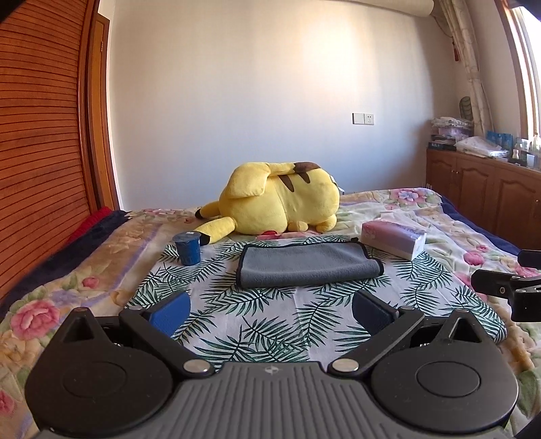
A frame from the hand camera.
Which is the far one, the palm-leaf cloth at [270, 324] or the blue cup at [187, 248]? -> the blue cup
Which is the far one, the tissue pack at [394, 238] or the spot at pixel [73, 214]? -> the spot at pixel [73, 214]
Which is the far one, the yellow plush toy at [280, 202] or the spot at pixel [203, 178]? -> the spot at pixel [203, 178]
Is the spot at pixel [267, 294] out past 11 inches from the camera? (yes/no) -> yes
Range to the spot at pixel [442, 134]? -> about 143.5 centimetres
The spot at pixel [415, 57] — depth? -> about 136.1 centimetres
